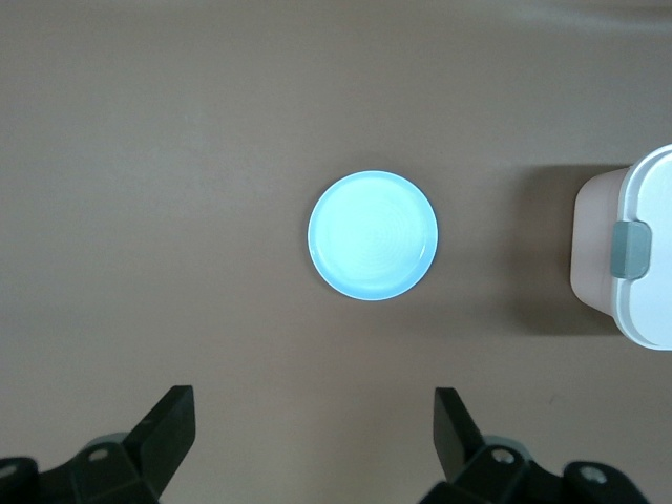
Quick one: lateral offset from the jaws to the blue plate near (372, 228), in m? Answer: Right by 0.057m.
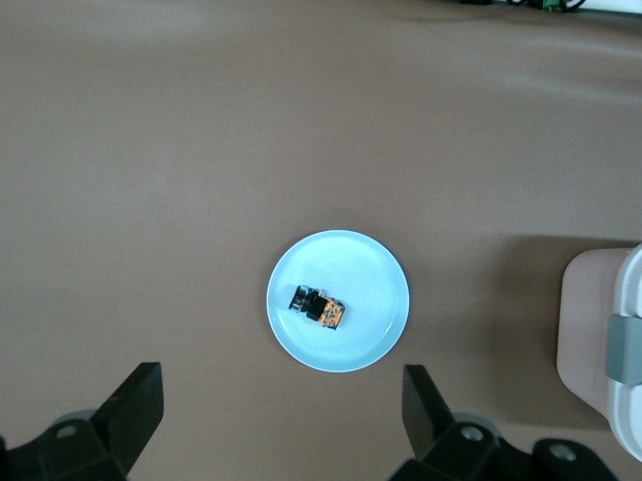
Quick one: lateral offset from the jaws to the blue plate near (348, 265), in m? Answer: Right by 0.063m.
